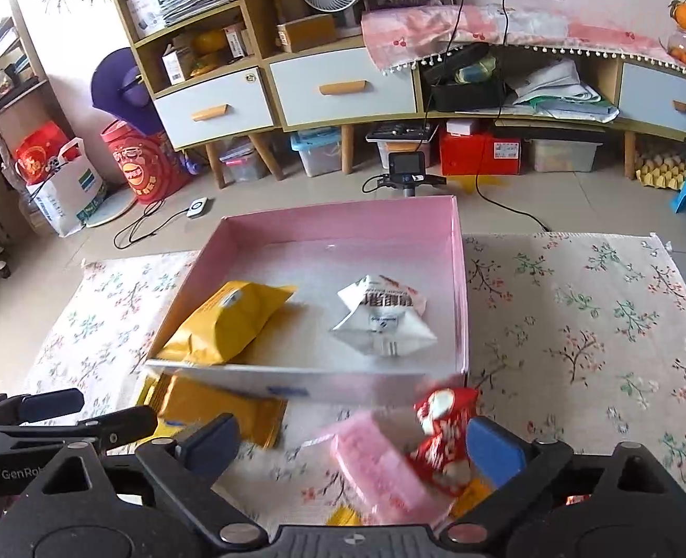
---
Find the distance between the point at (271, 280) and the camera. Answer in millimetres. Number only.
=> 389
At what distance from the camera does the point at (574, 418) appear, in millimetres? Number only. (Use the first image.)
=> 227
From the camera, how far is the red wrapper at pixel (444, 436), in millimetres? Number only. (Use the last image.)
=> 207
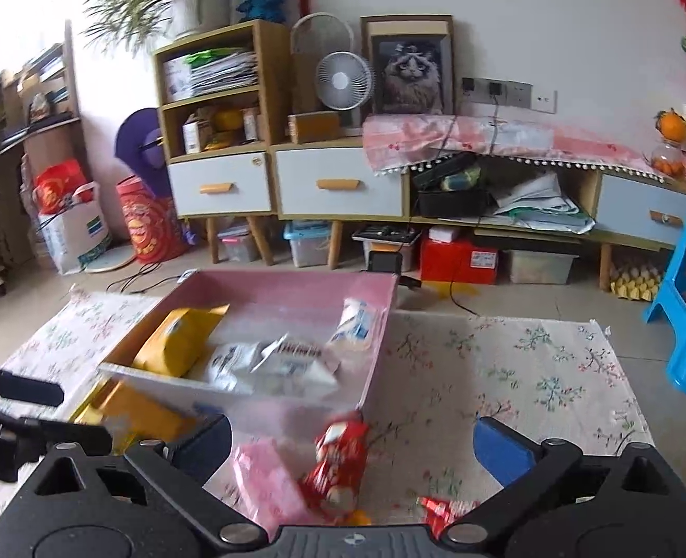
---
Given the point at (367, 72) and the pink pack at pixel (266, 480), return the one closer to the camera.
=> pink pack at pixel (266, 480)
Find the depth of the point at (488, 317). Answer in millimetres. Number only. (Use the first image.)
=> 306
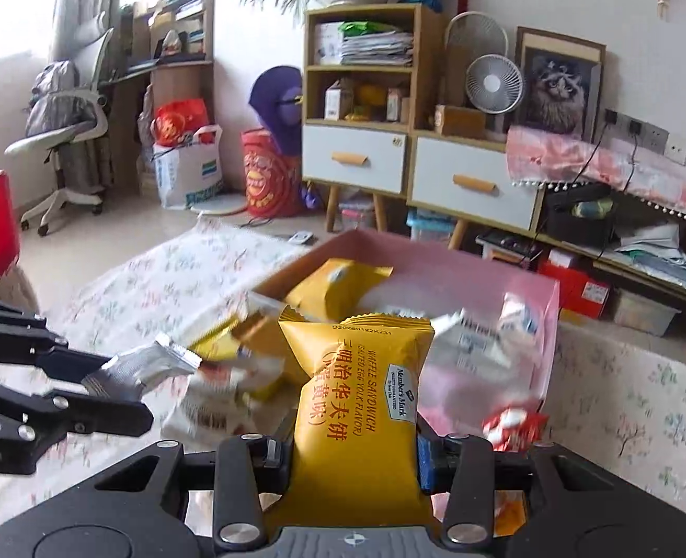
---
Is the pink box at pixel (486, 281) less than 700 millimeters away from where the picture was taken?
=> yes
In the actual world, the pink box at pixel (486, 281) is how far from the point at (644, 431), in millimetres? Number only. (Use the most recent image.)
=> 232
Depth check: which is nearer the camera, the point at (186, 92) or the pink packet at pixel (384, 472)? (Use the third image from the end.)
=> pink packet at pixel (384, 472)
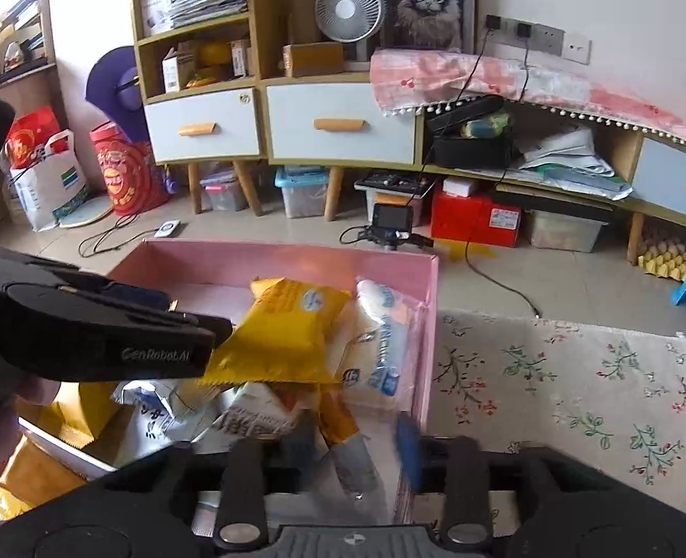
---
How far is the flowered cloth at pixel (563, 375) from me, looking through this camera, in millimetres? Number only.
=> 229
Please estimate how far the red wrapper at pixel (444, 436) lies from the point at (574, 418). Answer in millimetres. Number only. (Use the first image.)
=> 108
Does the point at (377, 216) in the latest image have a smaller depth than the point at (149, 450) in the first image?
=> no
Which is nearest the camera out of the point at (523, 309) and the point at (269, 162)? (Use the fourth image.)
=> point at (523, 309)
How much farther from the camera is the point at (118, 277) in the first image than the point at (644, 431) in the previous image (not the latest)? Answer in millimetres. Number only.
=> 233
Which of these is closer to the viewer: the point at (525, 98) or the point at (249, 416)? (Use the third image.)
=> point at (249, 416)
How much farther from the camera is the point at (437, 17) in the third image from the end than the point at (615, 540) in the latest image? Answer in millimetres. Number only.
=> 952
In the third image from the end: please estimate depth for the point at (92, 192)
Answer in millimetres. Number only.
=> 1441
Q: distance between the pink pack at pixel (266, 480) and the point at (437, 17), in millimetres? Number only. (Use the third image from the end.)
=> 1272
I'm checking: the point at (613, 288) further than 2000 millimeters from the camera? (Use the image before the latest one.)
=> no
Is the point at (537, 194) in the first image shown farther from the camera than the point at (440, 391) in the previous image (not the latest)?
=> yes
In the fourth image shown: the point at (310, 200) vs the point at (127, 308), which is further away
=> point at (310, 200)
